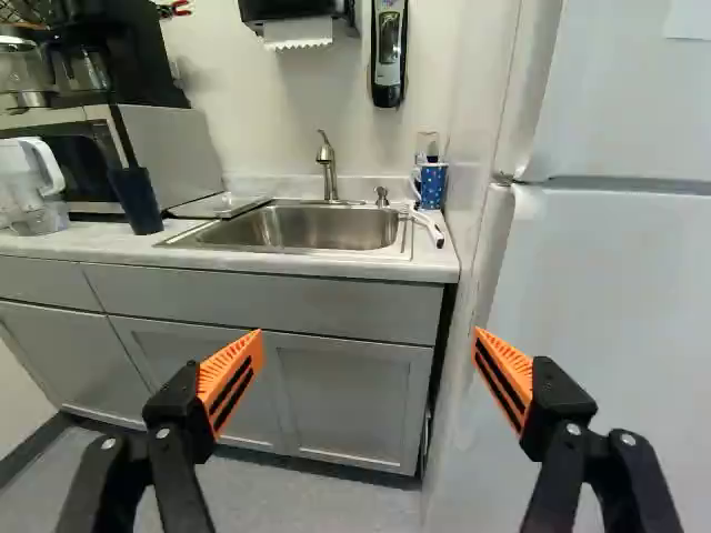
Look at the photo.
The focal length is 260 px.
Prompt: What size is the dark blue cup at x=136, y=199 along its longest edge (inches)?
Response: 6.5 inches

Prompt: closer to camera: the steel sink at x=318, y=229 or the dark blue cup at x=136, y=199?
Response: the dark blue cup

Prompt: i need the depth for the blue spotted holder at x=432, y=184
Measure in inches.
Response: 33.4 inches

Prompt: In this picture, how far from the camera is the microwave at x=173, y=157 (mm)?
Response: 848 millimetres

